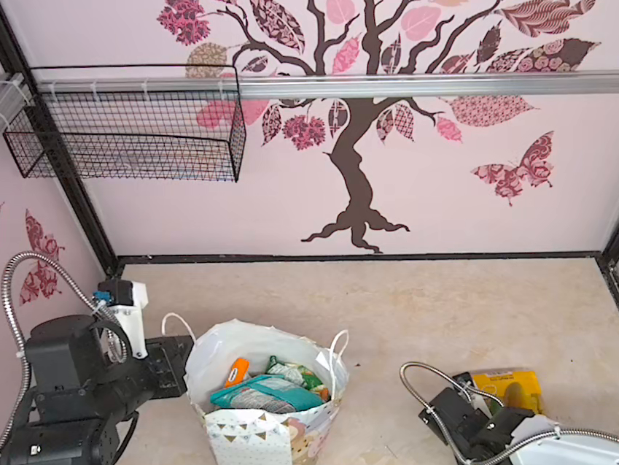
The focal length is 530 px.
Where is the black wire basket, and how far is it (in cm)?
(85, 135), 122.8 cm
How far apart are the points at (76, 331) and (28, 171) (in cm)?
53.4
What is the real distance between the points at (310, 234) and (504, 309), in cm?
46.7
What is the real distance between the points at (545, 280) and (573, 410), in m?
0.335
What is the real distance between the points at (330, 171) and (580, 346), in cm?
63.2
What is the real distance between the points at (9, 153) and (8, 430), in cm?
55.3
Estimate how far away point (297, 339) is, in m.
0.779
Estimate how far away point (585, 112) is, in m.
1.034
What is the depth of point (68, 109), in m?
0.948
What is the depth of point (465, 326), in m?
1.118
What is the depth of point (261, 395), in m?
0.799
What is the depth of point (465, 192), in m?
1.164
